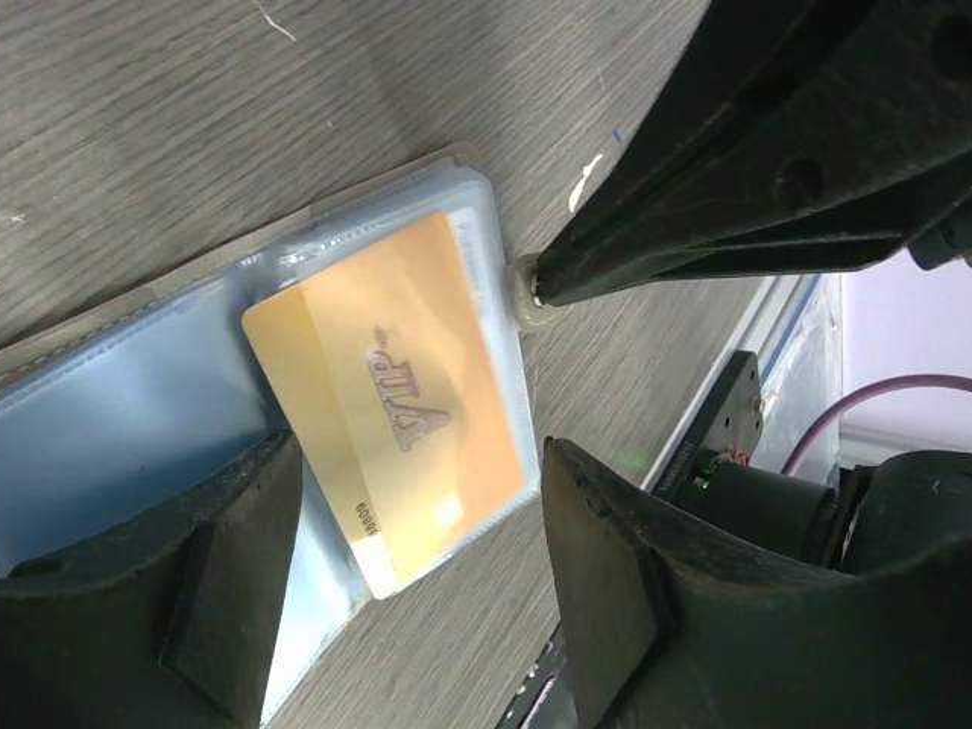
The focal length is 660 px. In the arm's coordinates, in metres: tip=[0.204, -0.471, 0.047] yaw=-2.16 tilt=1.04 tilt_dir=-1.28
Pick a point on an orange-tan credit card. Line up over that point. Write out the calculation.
Orange-tan credit card: pixel (365, 337)
Where the gripper would land: (390, 440)
Error right in the picture ≈ -0.007 m
Error up in the picture ≈ 0.025 m
Picture right, in the arm's axes = (cos(yaw), sin(yaw)) = (cos(-2.16), sin(-2.16)) = (-0.556, -0.831)
Picture up, in the arm's axes = (-sin(yaw), cos(yaw)) = (0.831, -0.556)
Move = error right × picture right + error up × picture up = -0.007 × (-0.556, -0.831) + 0.025 × (0.831, -0.556) = (0.025, -0.008) m
Goal = tip + move = (0.204, -0.471) + (0.025, -0.008) = (0.229, -0.479) m
Distance to move = √(0.025² + (-0.008)²) = 0.026 m
Lined up before the move (within 0.02 m)? 0.026 ≥ 0.02, so no
